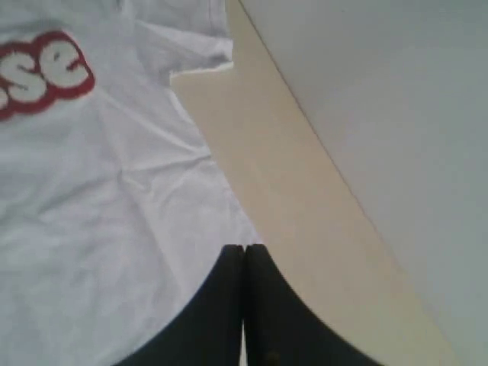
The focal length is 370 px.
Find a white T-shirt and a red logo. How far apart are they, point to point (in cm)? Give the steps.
White T-shirt: at (120, 211), depth: about 36.8 cm
Red logo: at (44, 70), depth: about 34.0 cm
Difference across the image: about 14.2 cm
Depth difference = 36.8 - 34.0 = 2.8 cm
Total distance = sqrt(difference across the image^2 + depth difference^2) = sqrt(14.2^2 + 2.8^2) = 14.5 cm
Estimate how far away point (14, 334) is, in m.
0.30
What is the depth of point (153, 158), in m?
0.40
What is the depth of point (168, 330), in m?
0.07
